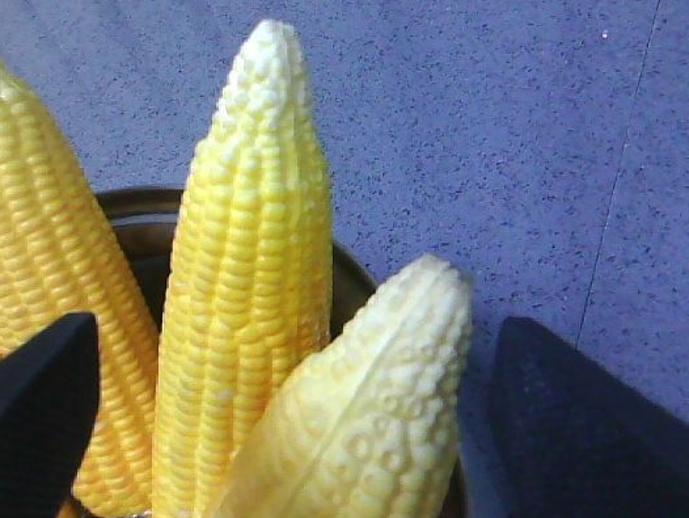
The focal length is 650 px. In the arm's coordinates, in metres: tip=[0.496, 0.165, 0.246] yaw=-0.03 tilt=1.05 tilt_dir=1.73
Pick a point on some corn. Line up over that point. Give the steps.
Corn: at (246, 306)
Going straight down, the gripper lands at: (318, 387)
Offset right in the image ~ -0.020 m
Offset up in the image ~ 0.025 m
Image right, in the arm's axes = (cos(yaw), sin(yaw)) = (cos(-0.03), sin(-0.03)) = (1.000, -0.030)
Image up, in the arm's axes = (-sin(yaw), cos(yaw)) = (0.030, 1.000)
Move = offset right * image right + offset up * image up = -0.020 * (1.000, -0.030) + 0.025 * (0.030, 1.000) = (-0.019, 0.026) m
New position = tip + move = (0.496, 0.165) + (-0.019, 0.026) = (0.477, 0.191) m
Distance to move = sqrt((-0.019)**2 + 0.026**2) = 0.032 m
Already lined up (within 0.02 m)? 0.032 >= 0.02, so no
